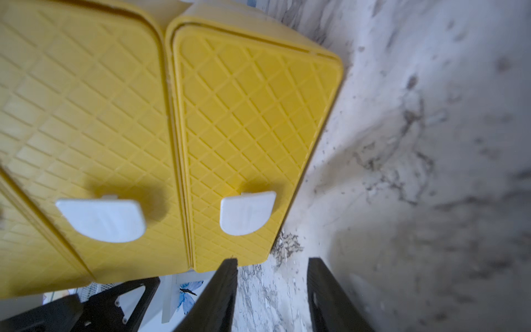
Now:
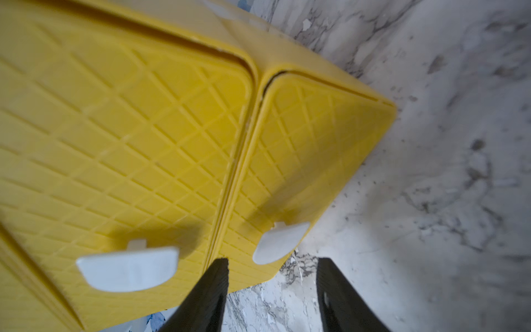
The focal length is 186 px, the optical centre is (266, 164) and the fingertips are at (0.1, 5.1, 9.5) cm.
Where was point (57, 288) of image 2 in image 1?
[60, 233]
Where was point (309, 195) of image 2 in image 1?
[266, 162]
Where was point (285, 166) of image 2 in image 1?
[226, 128]
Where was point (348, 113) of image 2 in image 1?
[273, 66]
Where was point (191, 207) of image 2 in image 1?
[146, 166]
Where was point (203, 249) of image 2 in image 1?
[176, 214]
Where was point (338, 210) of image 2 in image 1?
[310, 184]
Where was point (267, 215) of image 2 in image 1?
[228, 182]
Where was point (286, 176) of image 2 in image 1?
[231, 139]
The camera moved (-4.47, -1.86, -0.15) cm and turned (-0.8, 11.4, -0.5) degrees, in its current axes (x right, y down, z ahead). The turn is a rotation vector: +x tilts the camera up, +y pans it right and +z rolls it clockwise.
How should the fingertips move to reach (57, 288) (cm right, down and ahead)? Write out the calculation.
In image 1: (60, 233)
Lens distortion: small
Corrected for the turn = (60, 233) rotated by (0.8, -11.4, 0.5) degrees = (-46, 249)
Parallax in x = -46 − 57 = -103 px
Pixels from centre = -46 − 266 = -312 px
Depth = (focal length × move right − pixels from centre × move ahead) / parallax = (186 × (-4.47) − (-312) × (-0.15)) / (-103) = (-831.42 − 46.8) / (-103) = -878.22 / (-103) = 8.5 cm
Right of the camera ≈ -9.6 cm
Down from the camera ≈ 5.3 cm
Offset = (right, down, depth) − fingertips = (-9.6, 5.3, 8.5) − (0.1, 5.1, 9.5) = (-9.7, 0.2, -1.0) cm
Between the fingers? no
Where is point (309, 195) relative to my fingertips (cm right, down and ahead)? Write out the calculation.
In image 1: (266, 162)
Lens distortion: small
Corrected for the turn = (266, 162) rotated by (0.8, -11.4, 0.5) degrees = (229, 159)
Parallax in x = 229 − 309 = -80 px
Pixels from centre = 229 − 266 = -37 px
Depth = (focal length × move right − pixels from centre × move ahead) / parallax = (186 × (-4.47) − (-37) × (-0.15)) / (-80) = (-831.42 − 5.55) / (-80) = -836.97 / (-80) = 10.5 cm
Right of the camera ≈ 2.4 cm
Down from the camera ≈ 1.6 cm
Offset = (right, down, depth) − fingertips = (2.4, 1.6, 10.5) − (0.1, 5.1, 9.5) = (2.3, -3.5, 1.0) cm
Between the fingers? no
